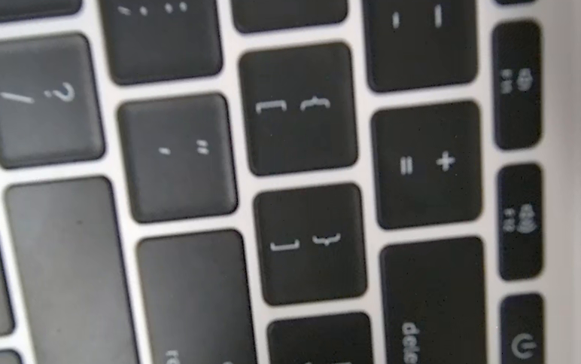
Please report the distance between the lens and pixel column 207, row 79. Its depth is about 3.0 inches.
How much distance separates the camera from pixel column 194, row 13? Around 3.1 inches.
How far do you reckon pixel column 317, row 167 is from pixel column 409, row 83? About 0.7 inches, straight-line.
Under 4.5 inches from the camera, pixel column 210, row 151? Yes
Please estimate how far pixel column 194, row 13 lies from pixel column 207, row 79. Somewhere around 0.4 inches.
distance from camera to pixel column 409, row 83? 3.0 inches from the camera.
